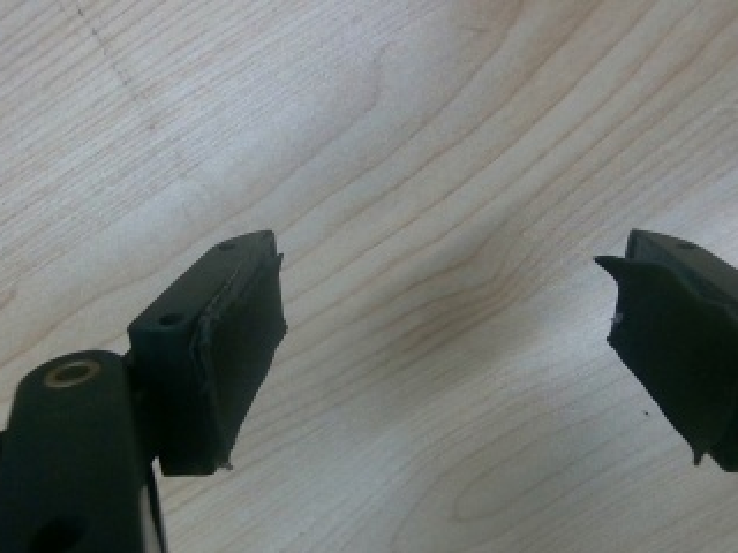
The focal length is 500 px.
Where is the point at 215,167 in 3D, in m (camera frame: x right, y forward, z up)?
(-0.046, 0.156, 0.033)

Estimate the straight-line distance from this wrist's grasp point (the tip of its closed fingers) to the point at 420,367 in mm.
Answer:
53

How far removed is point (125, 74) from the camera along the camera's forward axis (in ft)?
0.523

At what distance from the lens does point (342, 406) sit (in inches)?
6.02

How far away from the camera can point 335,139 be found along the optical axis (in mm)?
151

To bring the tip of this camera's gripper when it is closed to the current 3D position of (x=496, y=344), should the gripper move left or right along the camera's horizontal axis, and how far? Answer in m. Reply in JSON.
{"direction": "right", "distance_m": 0.023}

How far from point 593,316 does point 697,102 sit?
0.228 ft

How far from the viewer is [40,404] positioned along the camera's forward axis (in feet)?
0.227

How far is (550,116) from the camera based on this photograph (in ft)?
0.467

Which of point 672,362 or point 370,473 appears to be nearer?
point 672,362

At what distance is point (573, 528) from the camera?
0.474ft

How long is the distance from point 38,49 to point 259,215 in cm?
8.5

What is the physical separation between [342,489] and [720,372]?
11.4 cm

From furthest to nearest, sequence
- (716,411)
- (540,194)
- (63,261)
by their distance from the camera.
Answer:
(63,261)
(540,194)
(716,411)

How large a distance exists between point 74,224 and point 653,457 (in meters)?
0.189

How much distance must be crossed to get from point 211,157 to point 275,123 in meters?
0.022

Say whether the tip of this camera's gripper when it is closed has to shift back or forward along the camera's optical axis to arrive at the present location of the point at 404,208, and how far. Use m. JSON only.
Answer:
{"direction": "forward", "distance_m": 0.042}

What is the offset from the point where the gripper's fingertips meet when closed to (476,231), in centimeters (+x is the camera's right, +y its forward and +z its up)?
(1.7, 3.9, 0.9)

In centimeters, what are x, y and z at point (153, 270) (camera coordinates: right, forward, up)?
(-6.5, 16.0, 0.2)

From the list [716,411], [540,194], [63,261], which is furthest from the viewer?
[63,261]

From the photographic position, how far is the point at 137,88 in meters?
0.159

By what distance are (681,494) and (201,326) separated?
5.71 inches

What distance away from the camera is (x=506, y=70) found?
5.66 inches

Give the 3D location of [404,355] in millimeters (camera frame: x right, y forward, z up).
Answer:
(11, 150, -24)

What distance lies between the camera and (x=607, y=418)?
14.2 cm

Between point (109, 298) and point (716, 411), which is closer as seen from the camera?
point (716, 411)
